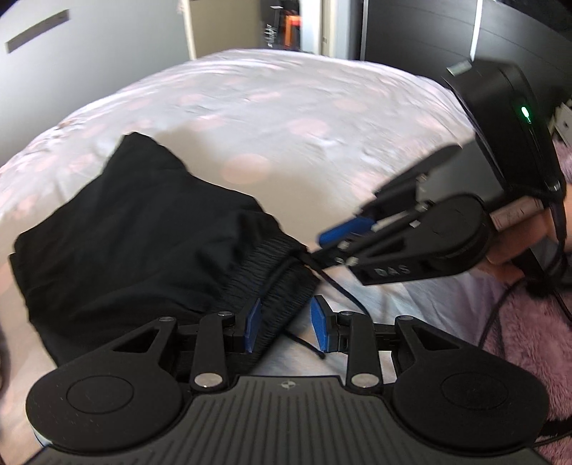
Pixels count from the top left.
### farther from camera: the point at (262, 371) or the point at (345, 52)?
the point at (345, 52)

### Pick the nearer of the point at (453, 119) and the point at (174, 43).
the point at (453, 119)

### Depth reading at the point at (284, 356)?
20.1 cm

